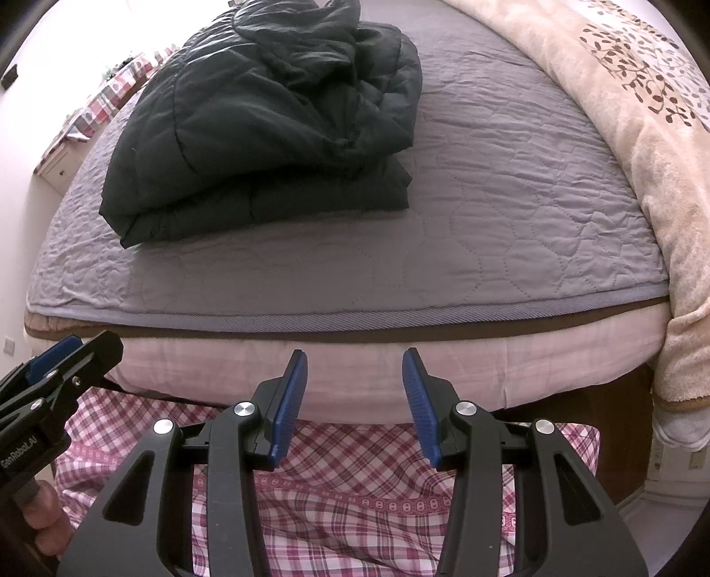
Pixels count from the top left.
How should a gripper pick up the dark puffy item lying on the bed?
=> Pinch a thick fold of the fabric gently and lift slowly so it doesn't snag or tear.
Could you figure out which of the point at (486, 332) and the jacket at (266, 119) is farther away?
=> the point at (486, 332)
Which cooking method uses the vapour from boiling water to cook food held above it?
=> Steaming
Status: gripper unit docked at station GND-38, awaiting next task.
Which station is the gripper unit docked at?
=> GND-38
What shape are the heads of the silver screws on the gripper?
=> Round
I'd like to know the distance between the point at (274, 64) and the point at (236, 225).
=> 5.0 in
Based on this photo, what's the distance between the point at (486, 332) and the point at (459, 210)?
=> 3.8 in
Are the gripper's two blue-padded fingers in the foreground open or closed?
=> They are open, with a gap between them.
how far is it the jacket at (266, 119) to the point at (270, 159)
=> 1.0 in
